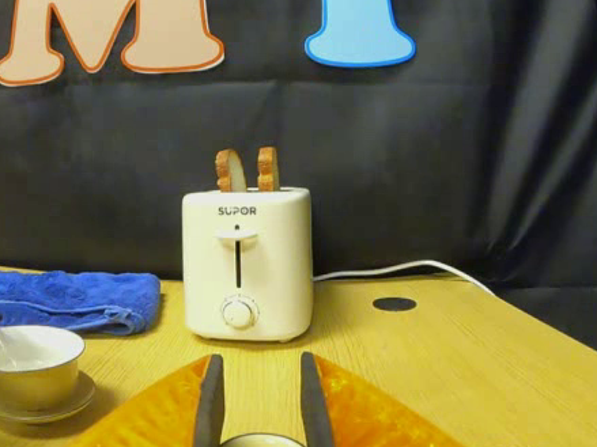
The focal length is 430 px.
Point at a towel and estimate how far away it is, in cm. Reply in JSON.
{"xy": [63, 300], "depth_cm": 45.7}
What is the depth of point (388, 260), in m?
0.652
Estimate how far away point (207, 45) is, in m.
0.627
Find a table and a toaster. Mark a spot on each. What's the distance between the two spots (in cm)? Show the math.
Table: pixel (486, 377), depth ≈ 29.5 cm
Toaster: pixel (245, 262), depth ≈ 41.0 cm
Difference across the image ≈ 22.9 cm
Depth difference = 41.0 − 29.5 = 11.5 cm
Total distance = √(difference across the image² + depth difference²) = √(22.9² + 11.5²) = 25.6 cm
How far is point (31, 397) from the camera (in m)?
0.216
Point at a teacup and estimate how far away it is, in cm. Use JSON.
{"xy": [33, 364], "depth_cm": 22.3}
